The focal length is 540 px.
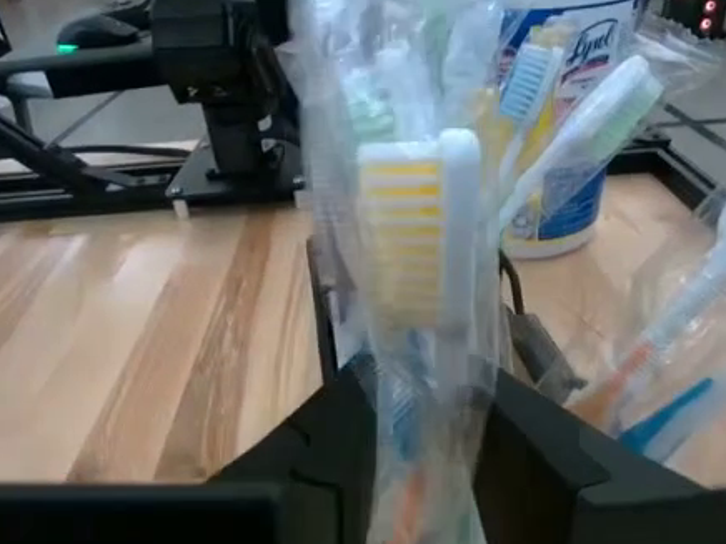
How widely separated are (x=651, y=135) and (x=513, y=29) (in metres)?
0.260

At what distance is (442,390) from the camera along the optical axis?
9.2 centimetres

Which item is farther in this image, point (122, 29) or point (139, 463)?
point (122, 29)

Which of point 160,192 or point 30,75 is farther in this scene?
point 30,75

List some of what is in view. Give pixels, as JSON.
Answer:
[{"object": "clear wrapper", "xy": [408, 232]}]

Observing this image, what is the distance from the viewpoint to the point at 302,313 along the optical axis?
1.148 feet

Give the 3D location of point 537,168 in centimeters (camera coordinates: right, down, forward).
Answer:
(5.9, -3.5, 18.4)

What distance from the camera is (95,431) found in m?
0.281

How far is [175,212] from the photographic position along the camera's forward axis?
489mm

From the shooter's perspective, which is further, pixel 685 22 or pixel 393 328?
pixel 685 22

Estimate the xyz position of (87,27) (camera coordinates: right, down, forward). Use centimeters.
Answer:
(-42.0, -37.3, 82.5)

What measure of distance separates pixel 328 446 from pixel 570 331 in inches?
10.82

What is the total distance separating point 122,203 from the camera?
0.491 metres

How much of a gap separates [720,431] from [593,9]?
0.224 meters

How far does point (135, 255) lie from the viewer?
1.410 feet

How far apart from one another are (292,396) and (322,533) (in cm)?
24.4

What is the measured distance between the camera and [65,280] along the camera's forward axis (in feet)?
1.336

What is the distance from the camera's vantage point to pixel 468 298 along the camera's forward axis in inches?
3.42
